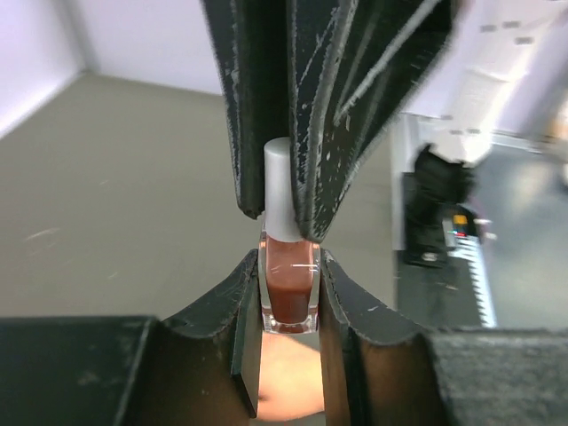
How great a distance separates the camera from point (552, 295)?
1.590ft

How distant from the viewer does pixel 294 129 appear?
0.090 meters

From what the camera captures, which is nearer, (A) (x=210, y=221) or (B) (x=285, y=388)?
(B) (x=285, y=388)

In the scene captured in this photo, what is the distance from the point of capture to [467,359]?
32 millimetres

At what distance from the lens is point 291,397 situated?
34.4 centimetres

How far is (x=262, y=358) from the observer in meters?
0.367

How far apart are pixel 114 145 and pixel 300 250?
62.3 centimetres

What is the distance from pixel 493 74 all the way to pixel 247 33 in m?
0.374

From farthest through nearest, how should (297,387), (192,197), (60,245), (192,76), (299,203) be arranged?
(192,76) > (192,197) > (60,245) > (297,387) > (299,203)

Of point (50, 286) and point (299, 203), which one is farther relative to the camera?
point (50, 286)

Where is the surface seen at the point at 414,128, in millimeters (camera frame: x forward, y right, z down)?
(745, 273, -184)

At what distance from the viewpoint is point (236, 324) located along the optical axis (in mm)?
77

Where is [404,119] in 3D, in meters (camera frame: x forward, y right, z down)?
(0.763, 0.256, -0.208)

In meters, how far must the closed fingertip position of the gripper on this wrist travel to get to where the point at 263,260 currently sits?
0.036

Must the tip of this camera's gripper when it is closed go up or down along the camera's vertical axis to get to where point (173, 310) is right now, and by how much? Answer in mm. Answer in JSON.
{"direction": "down", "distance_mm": 101}

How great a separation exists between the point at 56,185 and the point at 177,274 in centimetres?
27.2

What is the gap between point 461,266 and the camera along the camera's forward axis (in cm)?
50.6

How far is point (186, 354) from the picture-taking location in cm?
4.5

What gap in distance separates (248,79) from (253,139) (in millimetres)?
17

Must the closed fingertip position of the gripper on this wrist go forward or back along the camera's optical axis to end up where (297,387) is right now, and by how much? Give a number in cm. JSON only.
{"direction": "forward", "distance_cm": 19.8}

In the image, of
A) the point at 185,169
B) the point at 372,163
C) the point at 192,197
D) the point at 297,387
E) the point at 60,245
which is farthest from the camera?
the point at 372,163

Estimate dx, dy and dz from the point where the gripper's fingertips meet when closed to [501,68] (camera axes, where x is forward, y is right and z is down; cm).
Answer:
(20.7, 22.1, -17.0)

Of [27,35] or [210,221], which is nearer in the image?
[210,221]

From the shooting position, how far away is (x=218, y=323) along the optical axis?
0.075 m

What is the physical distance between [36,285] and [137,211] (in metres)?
0.159

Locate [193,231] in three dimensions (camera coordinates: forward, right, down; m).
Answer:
(0.515, -0.140, 0.026)
